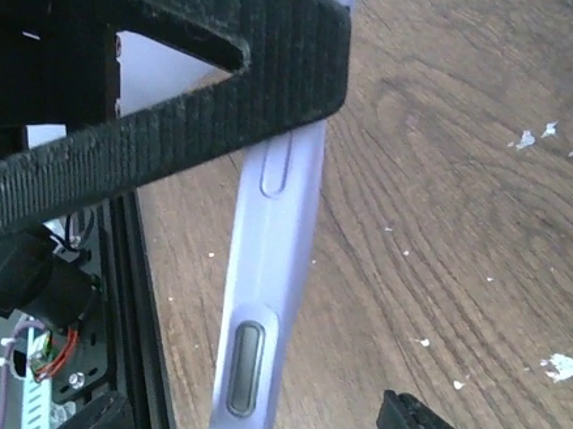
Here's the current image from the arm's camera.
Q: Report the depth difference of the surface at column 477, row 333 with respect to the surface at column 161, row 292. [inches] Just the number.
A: -6.0
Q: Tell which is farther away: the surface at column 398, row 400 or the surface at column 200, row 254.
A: surface at column 200, row 254
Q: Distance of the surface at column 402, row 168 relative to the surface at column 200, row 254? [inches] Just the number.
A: 7.7
